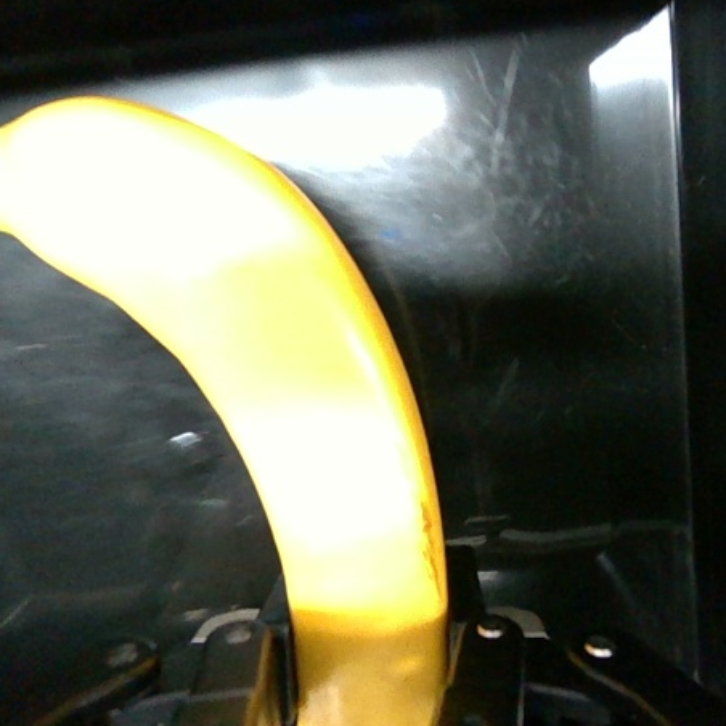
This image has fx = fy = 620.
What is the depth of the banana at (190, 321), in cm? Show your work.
Actual size ≈ 11.8 cm
Edge pixels: (23, 114), (445, 637)
Size in pixels = √((445 - 23)² + (637 - 114)²) = 672 px
Depth = focal length · actual size / size in pixels = 620 · 11.8 / 672 = 10.9 cm
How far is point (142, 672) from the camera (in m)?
0.106
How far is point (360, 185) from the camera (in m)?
0.171
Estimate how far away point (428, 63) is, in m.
0.164
